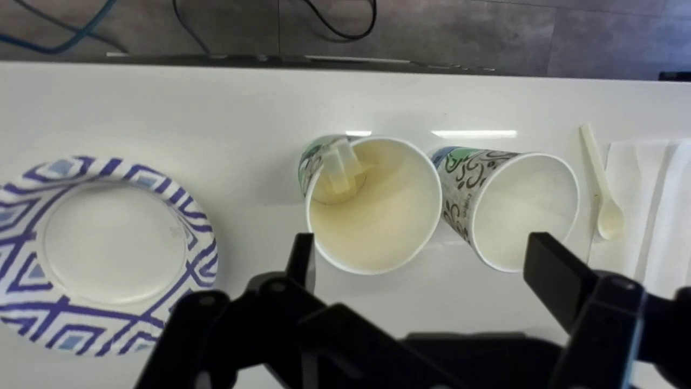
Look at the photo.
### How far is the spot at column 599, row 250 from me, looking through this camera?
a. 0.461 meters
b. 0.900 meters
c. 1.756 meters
a. 0.461 meters

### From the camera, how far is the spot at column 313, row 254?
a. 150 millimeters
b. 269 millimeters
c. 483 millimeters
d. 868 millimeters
a. 150 millimeters

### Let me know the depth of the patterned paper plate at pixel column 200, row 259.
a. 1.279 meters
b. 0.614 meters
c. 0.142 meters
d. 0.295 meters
d. 0.295 meters

